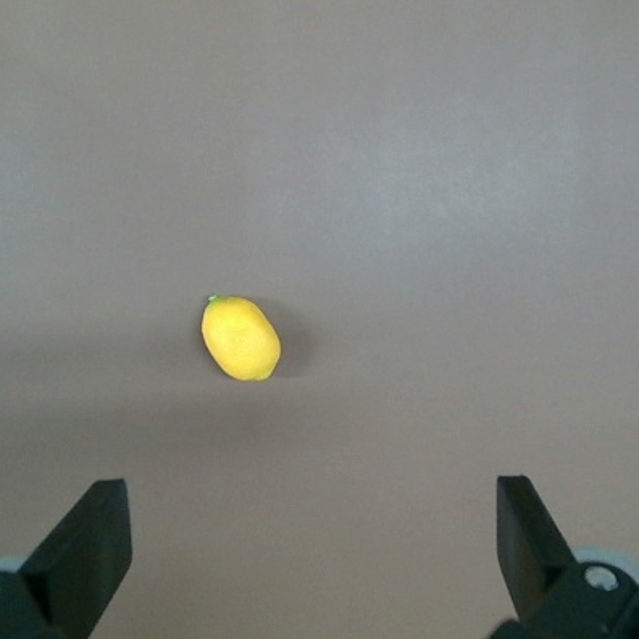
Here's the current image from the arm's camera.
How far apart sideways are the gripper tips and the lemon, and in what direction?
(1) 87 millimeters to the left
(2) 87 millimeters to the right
1
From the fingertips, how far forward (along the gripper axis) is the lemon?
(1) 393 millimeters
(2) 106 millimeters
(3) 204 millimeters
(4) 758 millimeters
1
